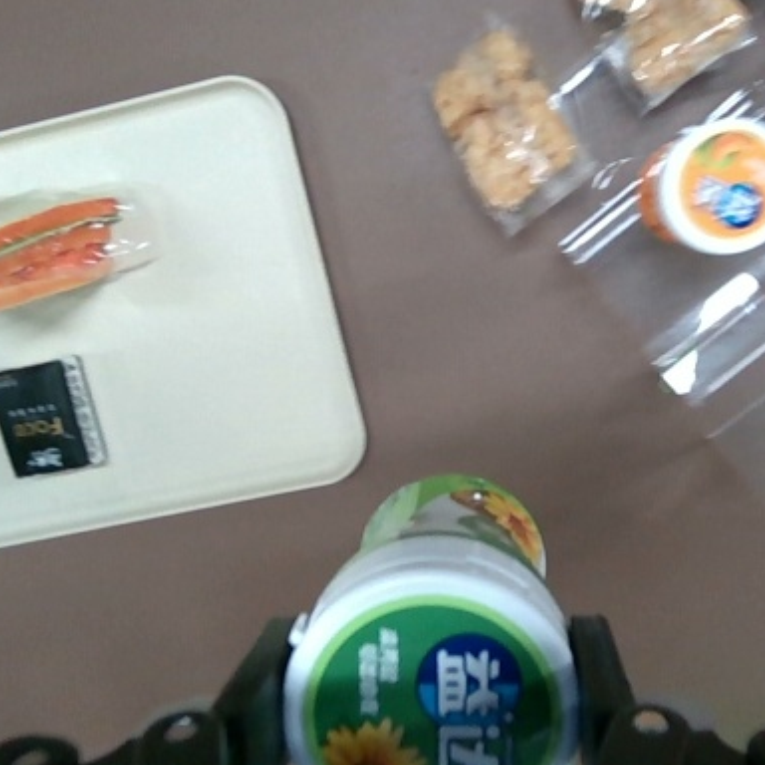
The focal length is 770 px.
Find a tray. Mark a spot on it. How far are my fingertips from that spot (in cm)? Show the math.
Where the fingertips would meet: at (442, 645), depth: about 15.5 cm
Tray: at (210, 349), depth: about 50.8 cm
Forward = object depth - fingertip depth = 50.8 - 15.5 = 35.3 cm
Right of the fingertips: about -17.6 cm
Down from the fingertips: about -7.5 cm
Distance = sqrt(forward^2 + right^2 + down^2) = sqrt(35.3^2 + (-17.6)^2 + (-7.5)^2) = 40.2 cm
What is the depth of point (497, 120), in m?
0.43
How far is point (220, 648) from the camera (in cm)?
55.0
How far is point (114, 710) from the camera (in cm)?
56.2
